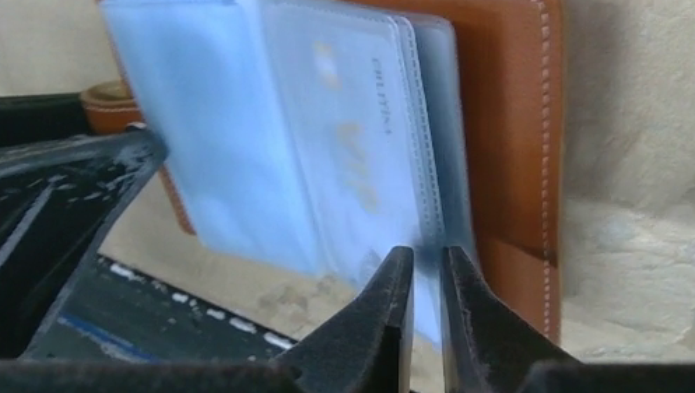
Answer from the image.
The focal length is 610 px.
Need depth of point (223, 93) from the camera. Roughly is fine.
I'd estimate 19 centimetres.

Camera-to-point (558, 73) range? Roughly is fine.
I'd estimate 13 centimetres.

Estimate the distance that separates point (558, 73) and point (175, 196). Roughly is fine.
That's roughly 15 centimetres.

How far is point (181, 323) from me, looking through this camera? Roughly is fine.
The depth is 30 centimetres.

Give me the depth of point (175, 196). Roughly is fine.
Estimated at 23 centimetres.

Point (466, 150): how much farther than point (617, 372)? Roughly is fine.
Depth difference is 12 centimetres.

